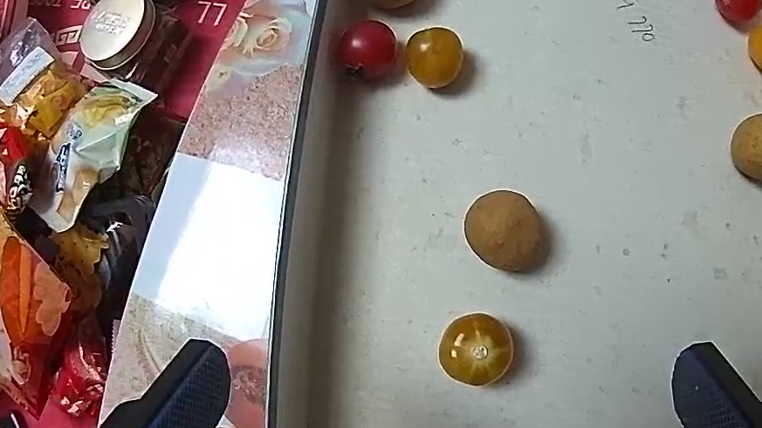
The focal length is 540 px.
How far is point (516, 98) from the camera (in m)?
0.199
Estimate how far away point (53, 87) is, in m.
0.351
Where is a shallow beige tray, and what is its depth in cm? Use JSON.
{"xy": [305, 82], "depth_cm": 17.1}
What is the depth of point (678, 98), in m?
0.196
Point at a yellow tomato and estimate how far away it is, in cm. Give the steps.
Position in the image: (475, 349)
Opposite edges: (441, 338), (513, 360)
Size in the image = sqrt((513 - 441)**2 + (360 - 338)**2) = 75 px
True size ~ 2.3 cm
Depth = focal length * true size / size in the image = 540 * 2.3 / 75 = 16.6 cm
